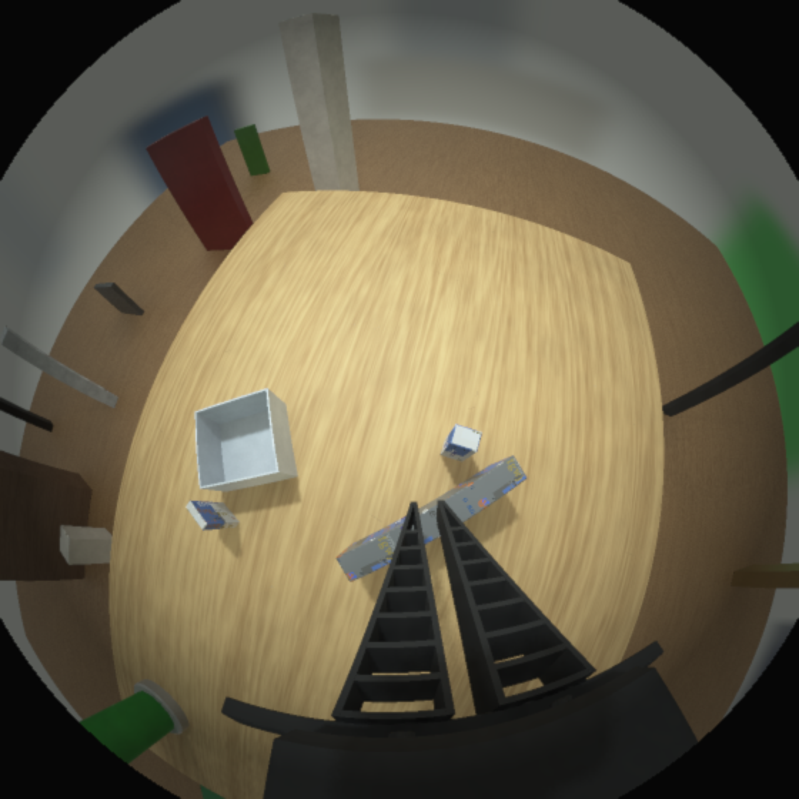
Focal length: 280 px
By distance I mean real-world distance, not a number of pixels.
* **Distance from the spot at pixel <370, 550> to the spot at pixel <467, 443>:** 9.4 cm
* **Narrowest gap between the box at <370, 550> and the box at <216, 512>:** 10.6 cm
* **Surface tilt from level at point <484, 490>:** 0 deg
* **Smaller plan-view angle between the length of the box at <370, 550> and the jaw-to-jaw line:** 28 deg
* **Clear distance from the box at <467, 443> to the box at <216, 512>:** 19.2 cm
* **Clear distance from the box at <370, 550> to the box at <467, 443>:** 1.5 cm
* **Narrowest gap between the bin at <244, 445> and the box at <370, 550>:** 7.3 cm
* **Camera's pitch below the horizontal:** 70 deg
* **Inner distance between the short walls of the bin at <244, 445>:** 7.5 cm
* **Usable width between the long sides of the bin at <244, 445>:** 6.6 cm
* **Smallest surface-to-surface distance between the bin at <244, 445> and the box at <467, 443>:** 12.4 cm
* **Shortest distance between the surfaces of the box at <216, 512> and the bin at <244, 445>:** 1.1 cm
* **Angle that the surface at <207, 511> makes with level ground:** 89 deg
